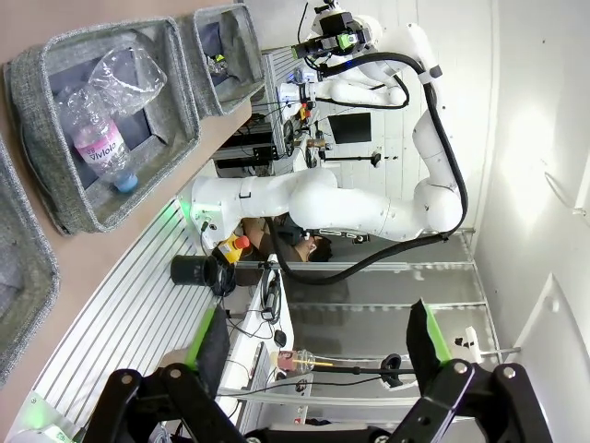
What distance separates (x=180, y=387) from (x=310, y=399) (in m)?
0.77

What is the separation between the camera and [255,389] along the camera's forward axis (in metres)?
1.06

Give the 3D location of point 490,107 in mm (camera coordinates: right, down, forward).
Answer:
(2010, -1248, 2933)

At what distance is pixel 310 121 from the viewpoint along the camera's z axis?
7.992 ft

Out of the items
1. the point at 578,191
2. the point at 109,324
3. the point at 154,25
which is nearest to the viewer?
the point at 154,25

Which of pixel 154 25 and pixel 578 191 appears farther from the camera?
pixel 578 191

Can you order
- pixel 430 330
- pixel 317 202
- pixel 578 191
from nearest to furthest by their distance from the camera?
pixel 430 330
pixel 317 202
pixel 578 191

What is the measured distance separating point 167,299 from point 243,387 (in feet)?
1.31

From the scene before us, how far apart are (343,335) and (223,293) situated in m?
2.28

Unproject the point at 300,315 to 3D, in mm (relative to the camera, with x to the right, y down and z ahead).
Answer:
(19, 901, 3355)

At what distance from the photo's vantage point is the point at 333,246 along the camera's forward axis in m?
4.09

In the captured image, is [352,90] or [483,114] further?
[483,114]

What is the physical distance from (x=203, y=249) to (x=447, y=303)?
2892 millimetres

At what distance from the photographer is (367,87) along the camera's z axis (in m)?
1.90

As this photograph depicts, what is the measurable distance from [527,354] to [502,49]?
9.175ft

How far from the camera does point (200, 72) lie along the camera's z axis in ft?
1.80

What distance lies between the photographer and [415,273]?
3.51 metres

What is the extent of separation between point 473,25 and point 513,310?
272.6 cm

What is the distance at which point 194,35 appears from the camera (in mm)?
503

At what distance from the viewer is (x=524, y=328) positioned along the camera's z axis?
2248 mm

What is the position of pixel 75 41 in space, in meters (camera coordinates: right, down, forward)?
(-0.250, -0.208, 0.272)

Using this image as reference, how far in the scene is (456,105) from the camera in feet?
9.91

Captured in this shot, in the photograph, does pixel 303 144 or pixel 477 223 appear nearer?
pixel 303 144
